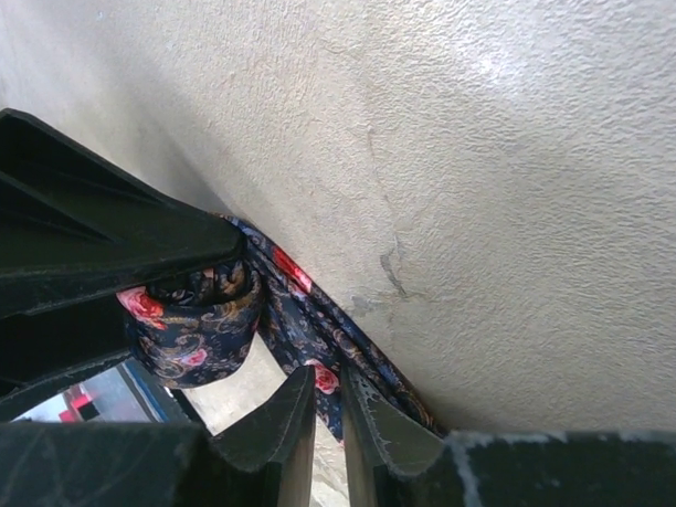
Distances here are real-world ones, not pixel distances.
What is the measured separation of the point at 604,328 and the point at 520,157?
0.034 m

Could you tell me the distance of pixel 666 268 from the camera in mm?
72

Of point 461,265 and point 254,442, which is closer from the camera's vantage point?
point 254,442

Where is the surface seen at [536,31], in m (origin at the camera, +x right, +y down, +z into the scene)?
(0.030, -0.033, 0.072)

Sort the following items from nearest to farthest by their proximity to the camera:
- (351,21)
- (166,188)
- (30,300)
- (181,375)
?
(351,21)
(30,300)
(181,375)
(166,188)

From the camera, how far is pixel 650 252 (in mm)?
73

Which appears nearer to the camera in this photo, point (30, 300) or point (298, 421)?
point (298, 421)

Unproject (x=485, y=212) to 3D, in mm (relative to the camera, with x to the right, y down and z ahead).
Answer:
(28, -8, 92)

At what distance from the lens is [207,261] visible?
148 mm

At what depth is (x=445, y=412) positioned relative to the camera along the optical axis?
0.419 ft

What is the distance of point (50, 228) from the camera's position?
0.446 ft

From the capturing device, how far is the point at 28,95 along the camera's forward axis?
0.313 meters

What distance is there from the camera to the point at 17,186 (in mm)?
131

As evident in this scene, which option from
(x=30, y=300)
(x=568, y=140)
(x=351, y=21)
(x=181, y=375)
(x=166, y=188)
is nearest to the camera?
(x=568, y=140)

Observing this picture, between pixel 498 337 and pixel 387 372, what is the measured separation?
0.131 feet

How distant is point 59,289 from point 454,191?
4.07 inches

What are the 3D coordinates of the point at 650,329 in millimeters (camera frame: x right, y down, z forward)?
(51, 12, 78)

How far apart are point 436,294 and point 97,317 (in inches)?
4.80

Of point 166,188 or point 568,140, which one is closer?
point 568,140

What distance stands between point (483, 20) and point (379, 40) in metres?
0.023

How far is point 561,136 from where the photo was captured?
0.247ft

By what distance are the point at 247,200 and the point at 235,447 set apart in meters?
0.095

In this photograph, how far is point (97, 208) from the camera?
0.478ft
